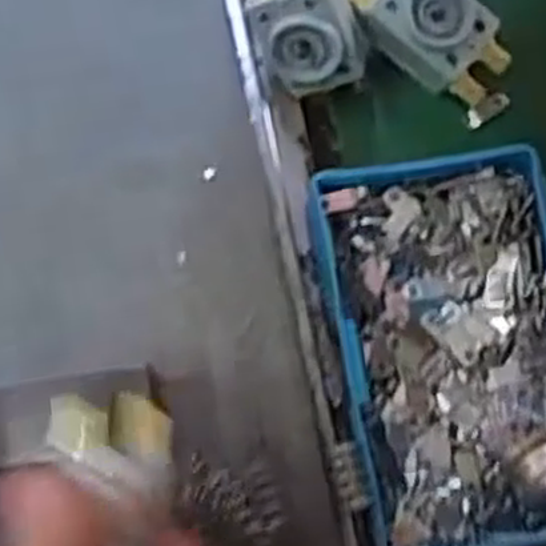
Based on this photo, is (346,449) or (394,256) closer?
(346,449)

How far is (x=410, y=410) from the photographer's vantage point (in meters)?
0.298

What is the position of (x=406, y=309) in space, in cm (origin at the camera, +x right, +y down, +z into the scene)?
(4.1, 1.1, 30.6)

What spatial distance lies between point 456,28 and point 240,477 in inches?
6.15

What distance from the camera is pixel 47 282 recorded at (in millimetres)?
285

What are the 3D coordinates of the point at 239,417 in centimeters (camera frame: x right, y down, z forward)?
(-0.9, 3.9, 27.1)

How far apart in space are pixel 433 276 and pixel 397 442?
0.053 m

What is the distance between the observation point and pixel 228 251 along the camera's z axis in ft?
0.944

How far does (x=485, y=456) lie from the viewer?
0.963 ft

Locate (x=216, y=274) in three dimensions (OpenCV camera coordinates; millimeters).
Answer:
(-16, 1, 285)

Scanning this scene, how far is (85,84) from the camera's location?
12.01 inches

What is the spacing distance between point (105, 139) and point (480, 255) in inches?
4.73

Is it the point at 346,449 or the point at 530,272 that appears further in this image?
the point at 530,272

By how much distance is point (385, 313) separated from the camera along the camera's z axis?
306 mm

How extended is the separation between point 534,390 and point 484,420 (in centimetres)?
1.8

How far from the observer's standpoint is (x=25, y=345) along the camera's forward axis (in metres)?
0.281

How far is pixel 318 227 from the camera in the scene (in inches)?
11.65

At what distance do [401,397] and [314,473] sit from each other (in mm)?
44

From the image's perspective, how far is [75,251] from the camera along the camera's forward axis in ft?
0.943

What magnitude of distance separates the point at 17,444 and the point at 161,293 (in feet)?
0.194
